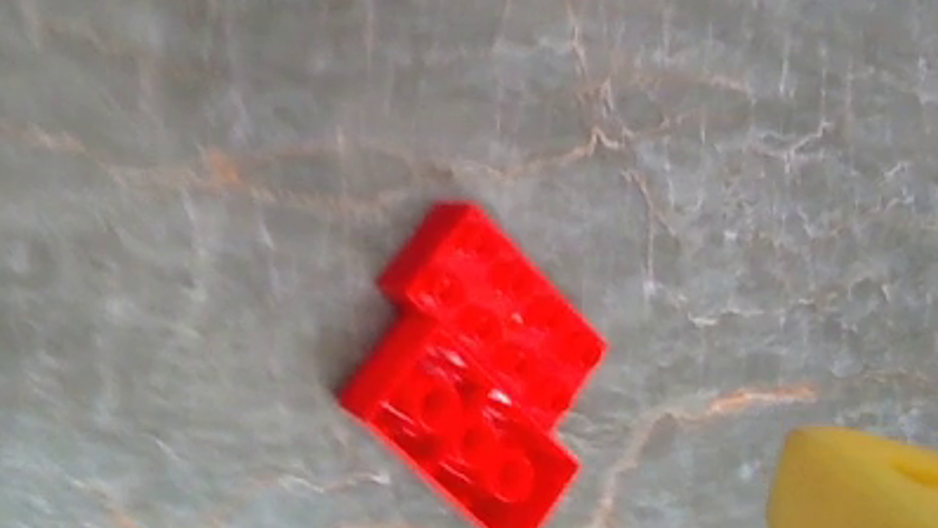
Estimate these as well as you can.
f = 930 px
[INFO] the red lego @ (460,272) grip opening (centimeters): 3.1
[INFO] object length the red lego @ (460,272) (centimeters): 6.5
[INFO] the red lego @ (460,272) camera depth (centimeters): 25.0
